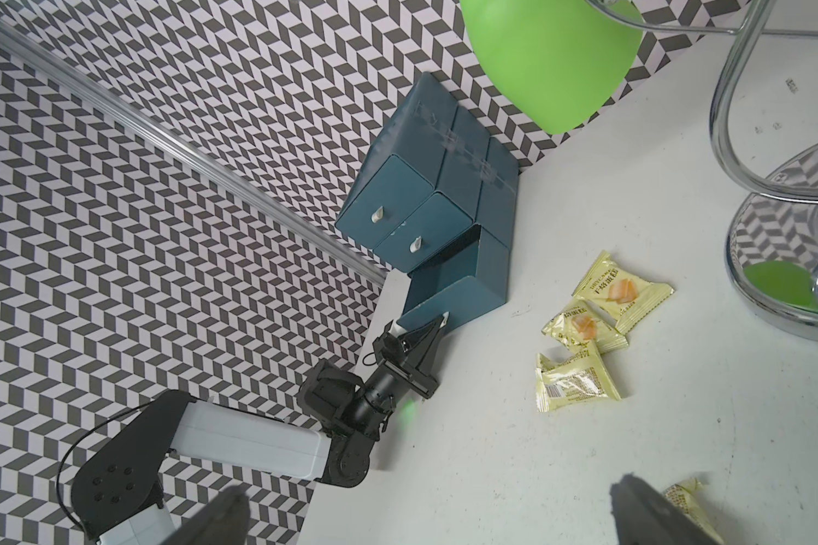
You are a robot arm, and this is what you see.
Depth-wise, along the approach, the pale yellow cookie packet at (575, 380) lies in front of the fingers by 0.196 m.
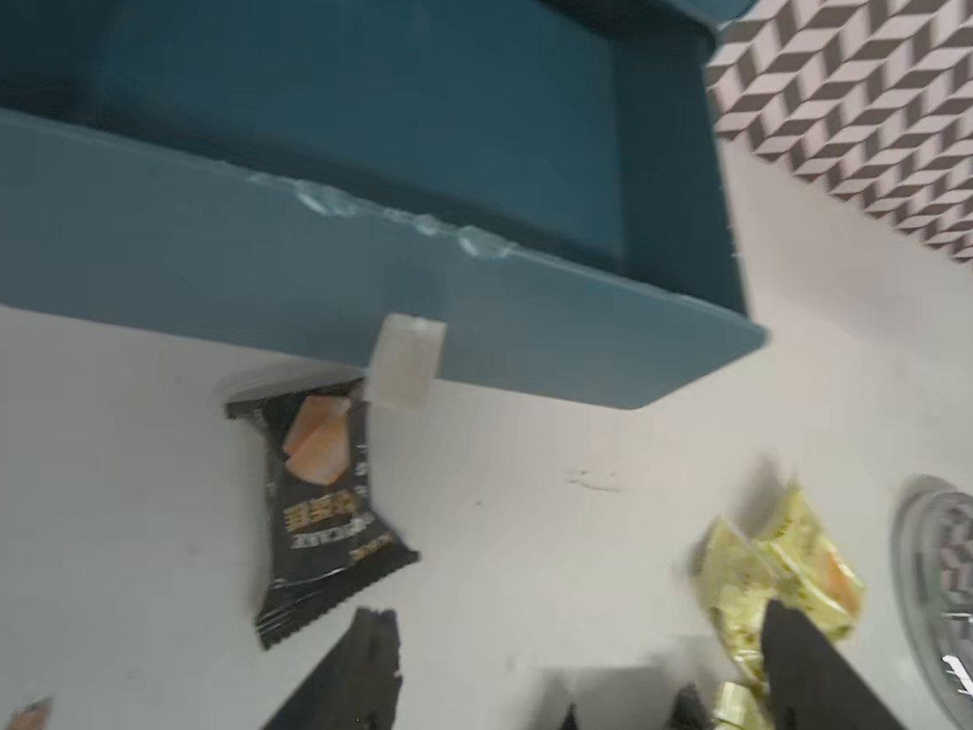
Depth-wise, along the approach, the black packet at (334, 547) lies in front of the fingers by 0.085 m.
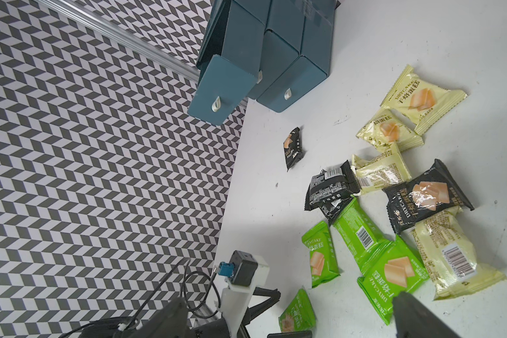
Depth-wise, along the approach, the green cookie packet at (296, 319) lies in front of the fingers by 0.151 m.
